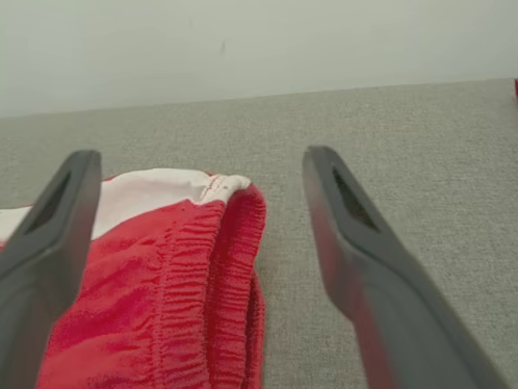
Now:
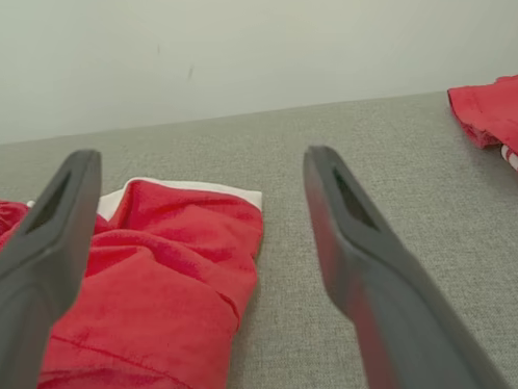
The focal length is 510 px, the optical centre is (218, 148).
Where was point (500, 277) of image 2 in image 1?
out of view
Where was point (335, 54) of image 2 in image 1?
[381, 33]
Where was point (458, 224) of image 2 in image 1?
out of view
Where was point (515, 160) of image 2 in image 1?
out of view
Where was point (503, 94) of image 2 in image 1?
out of view
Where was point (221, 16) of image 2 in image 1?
out of view
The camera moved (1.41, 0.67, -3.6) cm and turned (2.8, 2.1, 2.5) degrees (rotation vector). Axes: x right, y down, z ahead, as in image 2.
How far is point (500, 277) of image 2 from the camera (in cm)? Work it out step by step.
Match in image 1: out of view, so can't triangulate
Depth by eye ≈ 25.3 cm
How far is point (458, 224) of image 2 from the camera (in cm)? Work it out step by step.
Match in image 1: out of view, so can't triangulate
Depth by eye ≈ 29.1 cm
